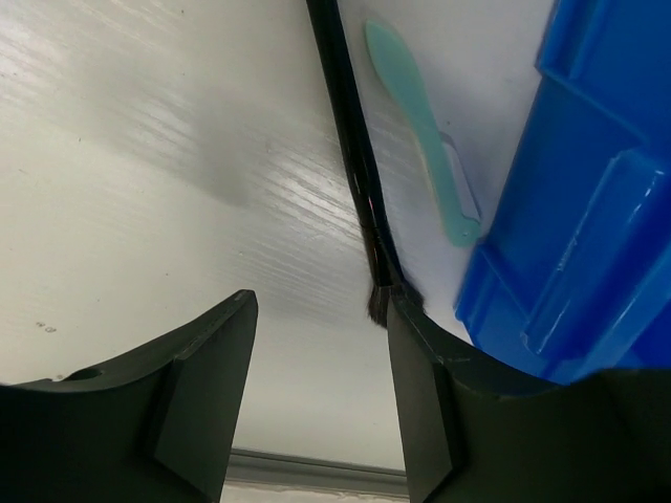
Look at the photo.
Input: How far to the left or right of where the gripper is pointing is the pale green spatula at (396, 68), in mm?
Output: right: 26 mm
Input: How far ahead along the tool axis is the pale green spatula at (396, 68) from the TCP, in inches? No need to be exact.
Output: ~2 in
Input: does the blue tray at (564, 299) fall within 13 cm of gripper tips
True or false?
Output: true
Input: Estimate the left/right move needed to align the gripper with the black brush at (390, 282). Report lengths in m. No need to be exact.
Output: right: 0.03 m
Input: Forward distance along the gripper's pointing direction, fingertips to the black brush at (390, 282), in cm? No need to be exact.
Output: ~3 cm
